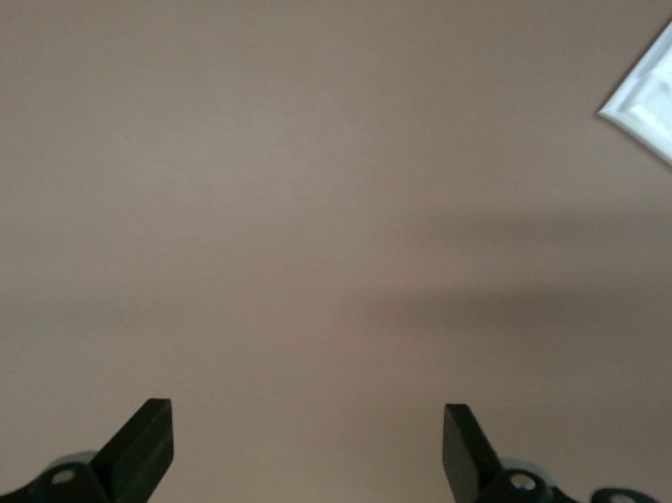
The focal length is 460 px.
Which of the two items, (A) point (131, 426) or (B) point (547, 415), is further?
(B) point (547, 415)

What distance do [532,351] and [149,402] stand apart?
1.352 ft

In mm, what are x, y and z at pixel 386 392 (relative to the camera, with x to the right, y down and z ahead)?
(52, 147, 480)

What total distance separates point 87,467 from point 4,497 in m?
0.02

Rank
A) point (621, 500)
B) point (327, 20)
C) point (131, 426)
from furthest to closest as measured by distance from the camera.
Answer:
point (327, 20)
point (131, 426)
point (621, 500)

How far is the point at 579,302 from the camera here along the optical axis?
453 millimetres

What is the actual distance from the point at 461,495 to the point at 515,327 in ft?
1.20

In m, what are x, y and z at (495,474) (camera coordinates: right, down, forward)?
(0.039, 0.054, 0.111)

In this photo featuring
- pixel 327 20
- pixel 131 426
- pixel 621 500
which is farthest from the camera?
pixel 327 20

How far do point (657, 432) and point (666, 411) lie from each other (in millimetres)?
23

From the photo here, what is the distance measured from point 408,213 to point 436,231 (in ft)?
0.10

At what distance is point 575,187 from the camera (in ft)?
1.43

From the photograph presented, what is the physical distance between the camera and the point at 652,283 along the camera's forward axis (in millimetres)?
447

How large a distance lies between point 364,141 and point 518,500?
374mm

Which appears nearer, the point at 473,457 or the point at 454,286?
the point at 473,457

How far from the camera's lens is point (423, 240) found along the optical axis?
0.45 m

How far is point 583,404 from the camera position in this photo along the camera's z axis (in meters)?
0.47

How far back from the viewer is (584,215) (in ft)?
1.44

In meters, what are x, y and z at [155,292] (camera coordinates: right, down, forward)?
(-0.185, 0.042, 0.475)

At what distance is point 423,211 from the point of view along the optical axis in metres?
0.45

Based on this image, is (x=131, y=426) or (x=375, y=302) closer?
(x=131, y=426)

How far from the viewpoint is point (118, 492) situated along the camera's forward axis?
0.12 meters

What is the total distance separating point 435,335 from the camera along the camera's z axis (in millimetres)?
467
